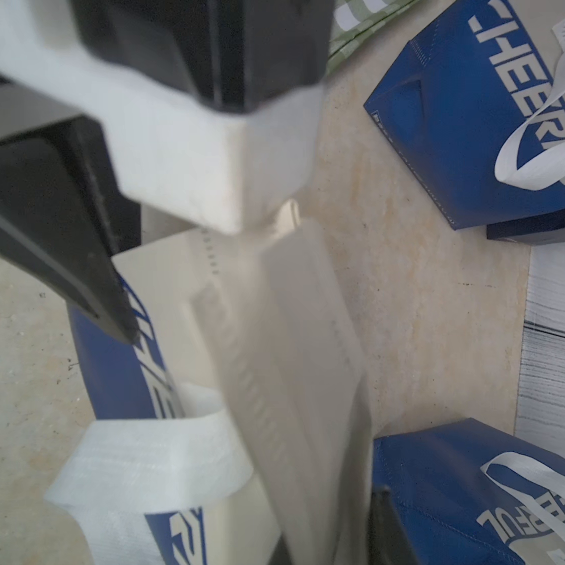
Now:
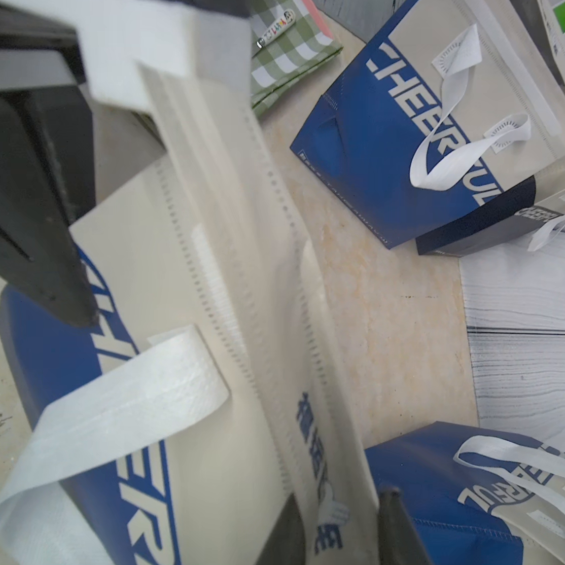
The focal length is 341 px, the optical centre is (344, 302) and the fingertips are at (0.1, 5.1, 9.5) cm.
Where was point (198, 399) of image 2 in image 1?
[221, 479]
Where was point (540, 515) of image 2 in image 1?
[560, 556]
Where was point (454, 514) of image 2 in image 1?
[470, 529]
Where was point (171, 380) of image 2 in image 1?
[198, 457]
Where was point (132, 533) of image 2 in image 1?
[172, 527]
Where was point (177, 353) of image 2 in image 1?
[208, 431]
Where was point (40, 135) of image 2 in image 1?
[82, 168]
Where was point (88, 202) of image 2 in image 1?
[133, 234]
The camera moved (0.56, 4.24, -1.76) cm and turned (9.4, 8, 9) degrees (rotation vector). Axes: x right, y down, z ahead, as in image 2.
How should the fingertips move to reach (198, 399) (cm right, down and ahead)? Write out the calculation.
Same point in image 1: (221, 479)
Lens distortion: small
Corrected for the turn = (221, 479) rotated by (-9.4, -8, -9) degrees = (186, 597)
Disparity in y = 597 - 399 = 198 px
Pixels from centre = 597 - 302 = 295 px
Depth = (focal length * move down - pixels from centre * move ahead) / disparity = (341 * 4.24 - 295 * (-1.76)) / 198 = (1445.84 - (-519.2)) / 198 = 1965.04 / 198 = 9.9 cm
Right of the camera ~ -4.3 cm
Down from the camera ~ 2.6 cm
From the fingertips = (right, down, depth) - fingertips = (-4.3, 2.6, 9.9) - (0.1, 5.1, 9.5) = (-4.4, -2.5, 0.4) cm
Is that point where the fingertips would close? no
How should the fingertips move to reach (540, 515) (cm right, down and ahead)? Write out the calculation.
Same point in image 1: (560, 556)
Lens distortion: small
Corrected for the turn = (560, 556) rotated by (-9.4, -8, -9) degrees = (564, 589)
Disparity in y = 589 - 515 = 74 px
Pixels from centre = 589 - 302 = 287 px
Depth = (focal length * move down - pixels from centre * move ahead) / disparity = (341 * 4.24 - 287 * (-1.76)) / 74 = (1445.84 - (-505.12)) / 74 = 1950.96 / 74 = 26.4 cm
Right of the camera ~ 15.1 cm
Down from the camera ~ 15.3 cm
From the fingertips = (right, down, depth) - fingertips = (15.1, 15.3, 26.4) - (0.1, 5.1, 9.5) = (15.0, 10.2, 16.9) cm
Is that point where the fingertips would close? no
